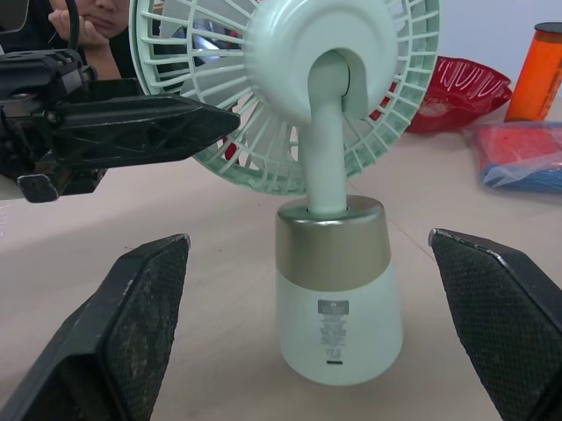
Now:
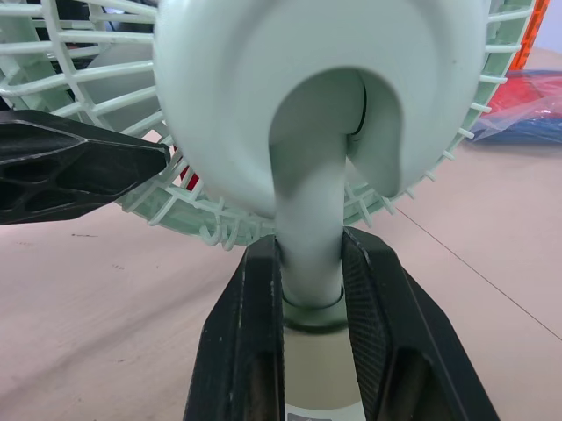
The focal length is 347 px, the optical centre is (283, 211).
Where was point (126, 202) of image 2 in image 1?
moved
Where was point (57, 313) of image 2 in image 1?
hidden
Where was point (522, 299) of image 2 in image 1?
hidden
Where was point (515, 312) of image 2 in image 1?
hidden
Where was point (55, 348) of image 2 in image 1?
hidden
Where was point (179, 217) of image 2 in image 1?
moved
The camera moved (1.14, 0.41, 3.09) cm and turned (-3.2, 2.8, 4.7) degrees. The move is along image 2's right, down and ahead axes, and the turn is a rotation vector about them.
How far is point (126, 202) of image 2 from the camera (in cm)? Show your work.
In image 1: it moved, so can't triangulate
Estimated depth ≈ 9.9 cm
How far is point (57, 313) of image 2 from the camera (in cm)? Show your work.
In image 1: hidden, so can't triangulate
Estimated depth ≈ 24.4 cm
